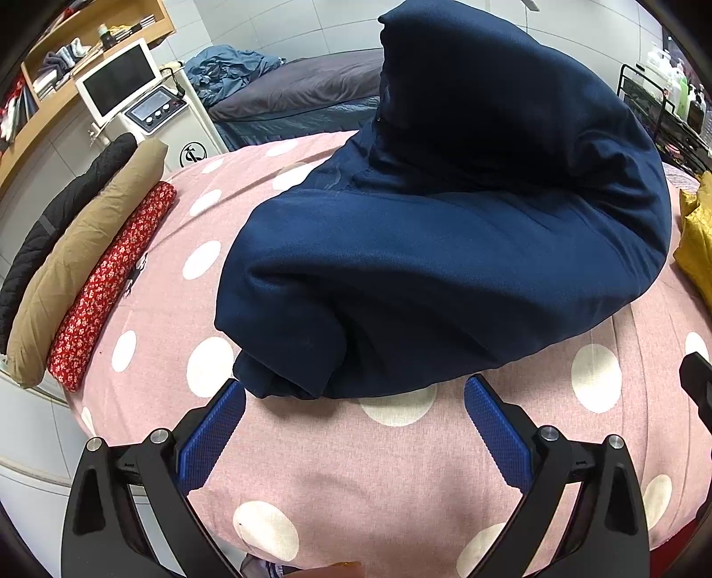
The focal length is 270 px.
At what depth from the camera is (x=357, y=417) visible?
0.636ft

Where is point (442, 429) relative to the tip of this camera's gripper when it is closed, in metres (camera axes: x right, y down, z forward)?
(0.062, 0.058, 0.044)

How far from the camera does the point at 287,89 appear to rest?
874mm

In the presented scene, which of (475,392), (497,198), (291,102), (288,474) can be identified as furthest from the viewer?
(291,102)

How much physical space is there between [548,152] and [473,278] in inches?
5.12

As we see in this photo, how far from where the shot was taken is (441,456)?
16.4 cm

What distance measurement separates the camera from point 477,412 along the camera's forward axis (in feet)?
0.32

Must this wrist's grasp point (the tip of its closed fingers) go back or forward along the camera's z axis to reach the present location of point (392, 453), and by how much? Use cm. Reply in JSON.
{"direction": "forward", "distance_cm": 4.3}

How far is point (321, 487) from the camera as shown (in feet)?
0.56

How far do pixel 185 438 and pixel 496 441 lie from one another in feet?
0.35

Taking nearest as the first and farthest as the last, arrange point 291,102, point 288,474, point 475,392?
point 475,392 < point 288,474 < point 291,102

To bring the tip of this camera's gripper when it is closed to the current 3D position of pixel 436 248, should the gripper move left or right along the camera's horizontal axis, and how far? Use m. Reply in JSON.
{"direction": "right", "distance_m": 0.034}

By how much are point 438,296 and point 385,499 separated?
0.498 ft

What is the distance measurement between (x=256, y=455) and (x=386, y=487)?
111mm

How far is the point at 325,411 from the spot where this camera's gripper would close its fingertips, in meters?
0.09

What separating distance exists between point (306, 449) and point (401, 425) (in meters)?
0.08

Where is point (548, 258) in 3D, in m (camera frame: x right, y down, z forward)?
(0.090, -0.019, 0.104)

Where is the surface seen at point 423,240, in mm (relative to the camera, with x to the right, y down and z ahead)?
(29, -25, 114)

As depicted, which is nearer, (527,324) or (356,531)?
(527,324)

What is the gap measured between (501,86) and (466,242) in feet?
0.35

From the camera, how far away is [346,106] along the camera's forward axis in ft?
2.70

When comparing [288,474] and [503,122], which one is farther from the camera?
[288,474]

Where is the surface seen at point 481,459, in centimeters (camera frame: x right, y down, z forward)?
(8.8, 11.3, 15.5)

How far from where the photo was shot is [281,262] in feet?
0.39

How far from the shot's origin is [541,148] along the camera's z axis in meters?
0.14

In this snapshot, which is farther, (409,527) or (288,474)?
(288,474)

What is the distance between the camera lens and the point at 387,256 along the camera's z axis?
0.360 feet
